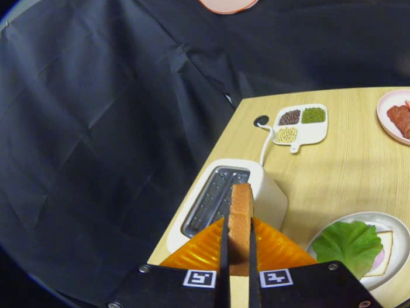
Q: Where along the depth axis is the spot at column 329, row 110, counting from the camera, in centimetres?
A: Maybe 46.2 centimetres.
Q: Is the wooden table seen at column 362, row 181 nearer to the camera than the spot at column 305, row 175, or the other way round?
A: I'd say the wooden table seen at column 362, row 181.
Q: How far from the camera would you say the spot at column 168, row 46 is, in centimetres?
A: Looks like 79.7 centimetres.
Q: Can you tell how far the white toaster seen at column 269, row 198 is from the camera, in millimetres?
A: Depth: 292 millimetres.
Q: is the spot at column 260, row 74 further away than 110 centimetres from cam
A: no
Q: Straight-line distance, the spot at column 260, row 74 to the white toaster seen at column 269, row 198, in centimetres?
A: That's roughly 74.0 centimetres.
